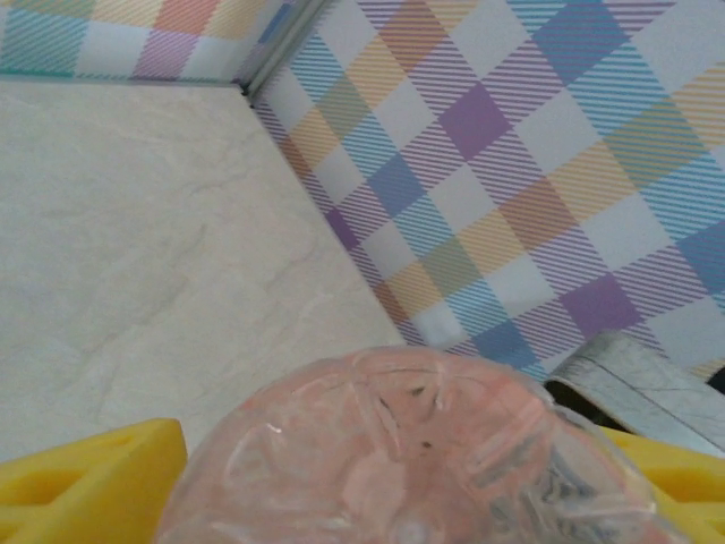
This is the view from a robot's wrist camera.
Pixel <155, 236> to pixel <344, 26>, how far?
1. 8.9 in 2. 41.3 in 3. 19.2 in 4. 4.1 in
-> 3. 19.2 in
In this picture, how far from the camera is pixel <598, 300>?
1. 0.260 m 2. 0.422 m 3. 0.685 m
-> 3. 0.685 m
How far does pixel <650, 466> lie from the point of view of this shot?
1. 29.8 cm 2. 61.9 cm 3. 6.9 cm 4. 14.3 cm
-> 3. 6.9 cm
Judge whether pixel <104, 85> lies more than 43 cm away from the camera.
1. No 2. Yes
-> 2. Yes
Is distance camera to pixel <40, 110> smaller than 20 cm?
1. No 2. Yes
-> 1. No
